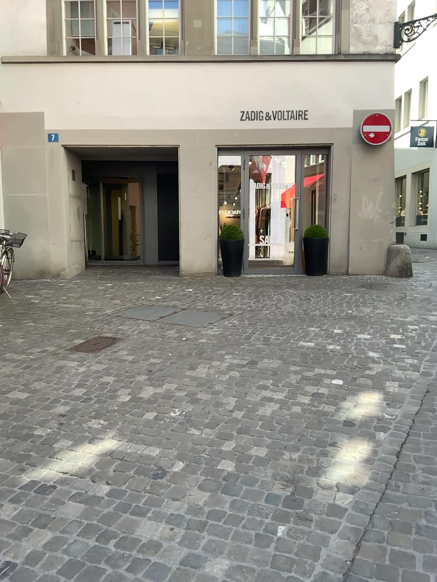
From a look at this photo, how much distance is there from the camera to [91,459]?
2.65 meters

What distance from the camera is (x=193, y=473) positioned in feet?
8.20

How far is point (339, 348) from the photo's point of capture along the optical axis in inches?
178

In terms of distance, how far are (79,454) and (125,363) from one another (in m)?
1.50

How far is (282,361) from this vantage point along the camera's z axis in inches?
165

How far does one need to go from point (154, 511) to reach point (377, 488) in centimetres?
106

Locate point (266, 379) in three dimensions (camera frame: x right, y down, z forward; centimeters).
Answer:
(36, 70, 376)

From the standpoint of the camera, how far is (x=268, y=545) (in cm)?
197

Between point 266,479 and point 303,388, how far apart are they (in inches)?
48.4

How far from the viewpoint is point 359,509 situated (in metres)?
2.18

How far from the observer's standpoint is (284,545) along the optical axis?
1965 mm

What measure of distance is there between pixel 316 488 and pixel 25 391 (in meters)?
2.32

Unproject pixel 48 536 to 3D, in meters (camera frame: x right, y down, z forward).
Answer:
(-0.73, 1.05, 2.06)

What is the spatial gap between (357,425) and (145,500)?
141 cm

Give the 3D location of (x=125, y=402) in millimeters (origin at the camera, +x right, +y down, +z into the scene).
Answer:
(-661, 795, 3396)

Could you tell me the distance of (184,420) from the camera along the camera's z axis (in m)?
3.09

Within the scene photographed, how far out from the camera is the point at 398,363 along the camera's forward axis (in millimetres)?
4051
